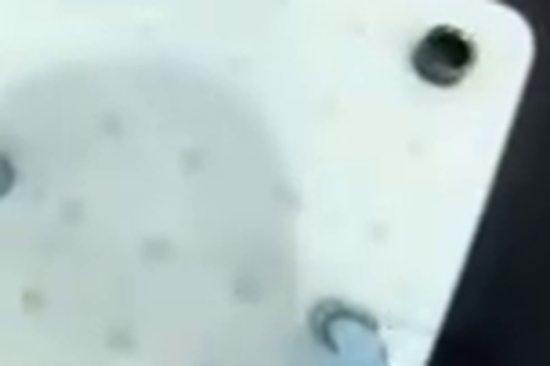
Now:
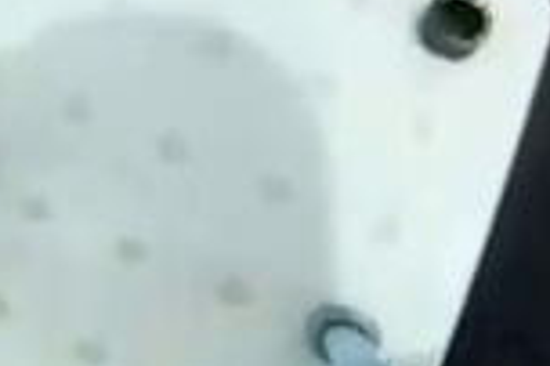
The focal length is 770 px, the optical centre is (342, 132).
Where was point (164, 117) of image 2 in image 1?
[188, 133]
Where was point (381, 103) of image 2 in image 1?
[379, 123]
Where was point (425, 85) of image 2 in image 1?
[418, 108]
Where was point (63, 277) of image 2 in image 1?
[96, 272]
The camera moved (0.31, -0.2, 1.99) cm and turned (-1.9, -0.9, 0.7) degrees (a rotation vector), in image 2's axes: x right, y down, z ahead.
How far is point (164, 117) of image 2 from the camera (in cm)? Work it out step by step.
Same point in image 1: (188, 133)
Lens distortion: small
With the camera's turn undone = (188, 133) rotated by (1.9, 0.9, -0.7) degrees = (200, 109)
Shift in x = 200 − 164 = 36 px
Pixels from centre = 200 − 342 = -142 px
Depth = (focal length × move right − pixels from centre × move ahead) ÷ shift = (770 × 0.31 − (-142) × 1.99) ÷ 36 = (238.7 − (-282.58)) ÷ 36 = 521.28 ÷ 36 = 14.5 cm
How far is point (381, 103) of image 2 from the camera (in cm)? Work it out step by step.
Same point in image 1: (379, 123)
Lens distortion: small
With the camera's turn undone = (379, 123) rotated by (1.9, 0.9, -0.7) degrees = (391, 97)
Shift in x = 391 − 381 = 10 px
Pixels from centre = 391 − 342 = 49 px
Depth = (focal length × move right − pixels from centre × move ahead) ÷ shift = (770 × 0.31 − 49 × 1.99) ÷ 10 = (238.7 − 97.51) ÷ 10 = 141.19 ÷ 10 = 14.1 cm
